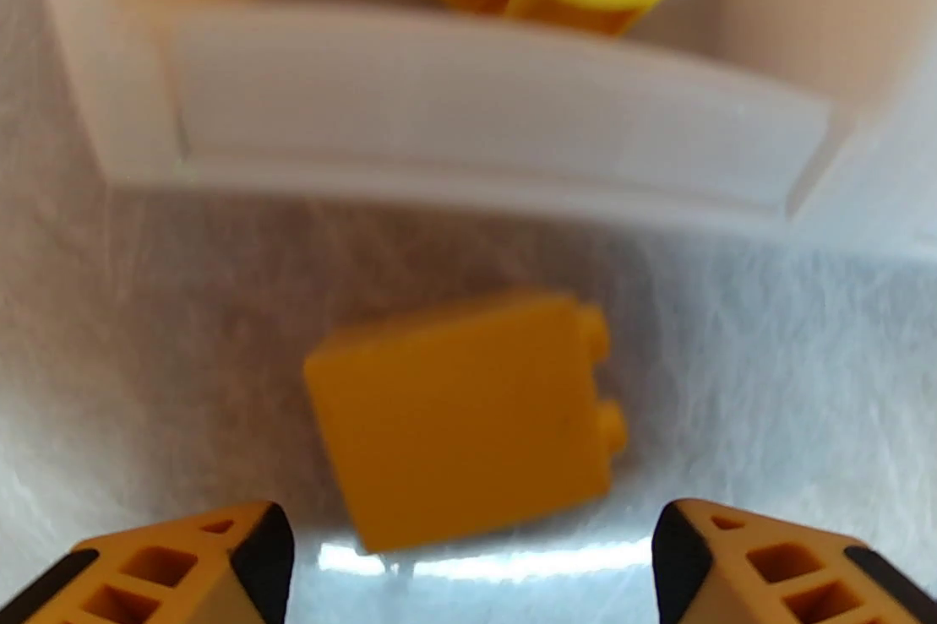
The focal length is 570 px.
Aiming the end effector at the yellow brick requires, in the camera image, a move up.
The left/right displacement of the yellow brick relative to the tool tip is 0.6 cm right.
